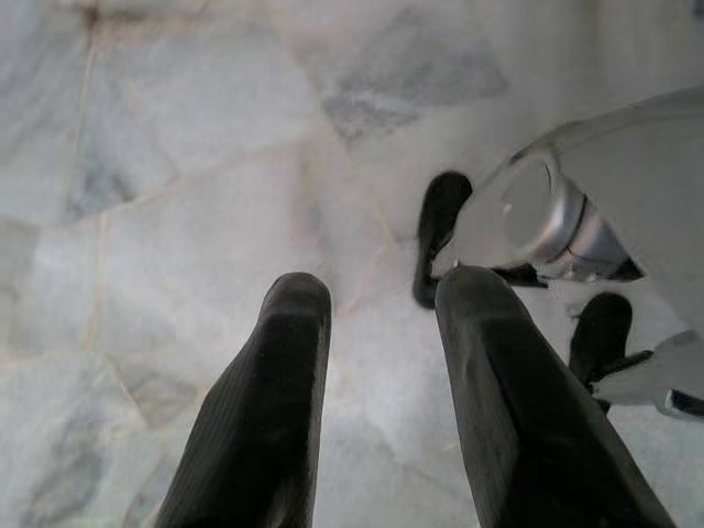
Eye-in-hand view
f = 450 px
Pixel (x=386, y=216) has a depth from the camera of 24.9in.
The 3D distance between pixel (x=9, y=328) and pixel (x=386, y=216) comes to 22.6in.
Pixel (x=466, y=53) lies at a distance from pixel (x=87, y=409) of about 29.5in.
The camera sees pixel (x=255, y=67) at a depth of 24.3in.
